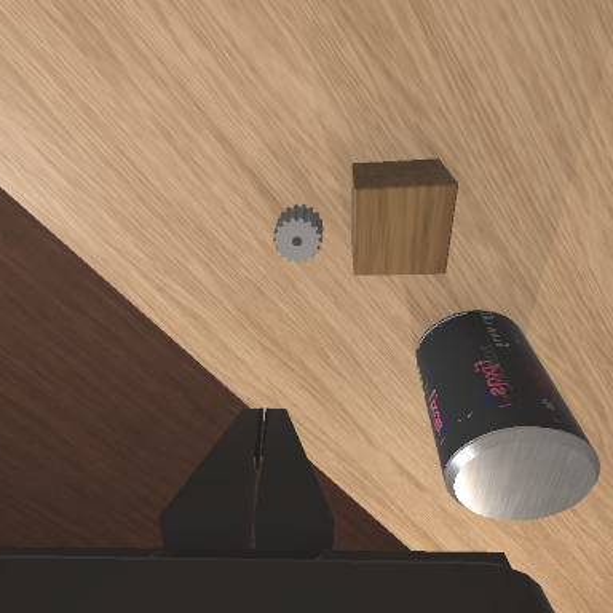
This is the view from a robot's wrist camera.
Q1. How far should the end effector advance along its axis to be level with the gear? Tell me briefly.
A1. Around 123 mm forward.

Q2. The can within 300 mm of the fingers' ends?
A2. Yes.

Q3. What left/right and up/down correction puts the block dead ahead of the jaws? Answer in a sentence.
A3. Move 64 mm to the right and 50 mm up.

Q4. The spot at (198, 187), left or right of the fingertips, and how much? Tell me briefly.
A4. About 49 mm to the left, I think.

